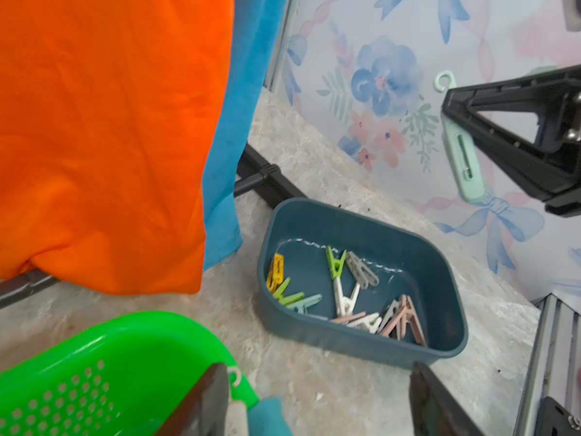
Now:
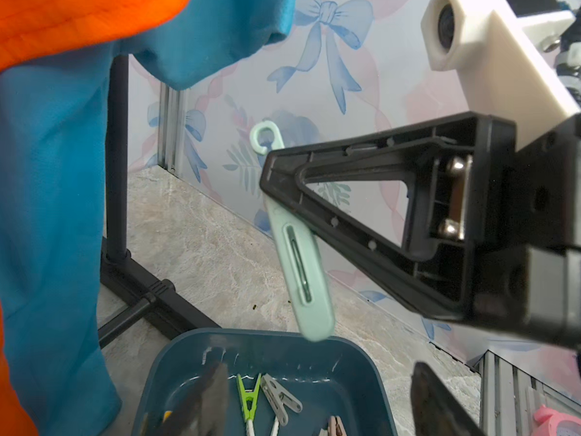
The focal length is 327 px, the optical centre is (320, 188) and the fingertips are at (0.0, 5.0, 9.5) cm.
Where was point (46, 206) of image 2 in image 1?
[251, 39]
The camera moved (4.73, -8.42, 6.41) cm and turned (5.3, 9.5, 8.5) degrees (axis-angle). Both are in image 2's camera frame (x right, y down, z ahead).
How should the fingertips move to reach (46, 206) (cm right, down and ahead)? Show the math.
Match in image 1: (251, 39)
Lens distortion: small
Corrected for the turn = (251, 39) rotated by (-5.3, -9.5, -8.5) degrees = (176, 83)
Disparity in x = 176 − 46 = 130 px
Pixels from centre = 176 − 320 = -144 px
Depth = (focal length × move right − pixels from centre × move ahead) / disparity = (327 × 4.73 − (-144) × 6.41) / 130 = (1546.71 − (-923.04)) / 130 = 2469.75 / 130 = 19.0 cm
Right of the camera = (x − centre x) × depth / focal length = (46 − 320) × 19.0 / 327 = -15.9 cm
Down from the camera = (y − centre y) × depth / focal length = (206 − 188) × 19.0 / 327 = 1.0 cm
Offset = (right, down, depth) − fingertips = (-15.9, 1.0, 19.0) − (0.0, 5.0, 9.5) = (-15.9, -4.0, 9.5) cm
Between the fingers? no
